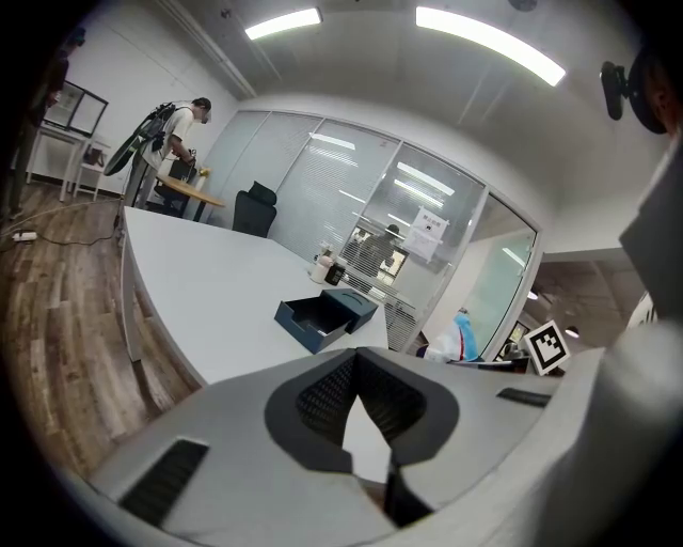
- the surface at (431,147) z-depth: 1.48 metres
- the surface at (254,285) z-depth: 0.42 metres
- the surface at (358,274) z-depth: 1.65 metres
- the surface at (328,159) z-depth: 1.68 metres
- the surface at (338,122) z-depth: 1.65 metres
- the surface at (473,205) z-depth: 1.44 metres
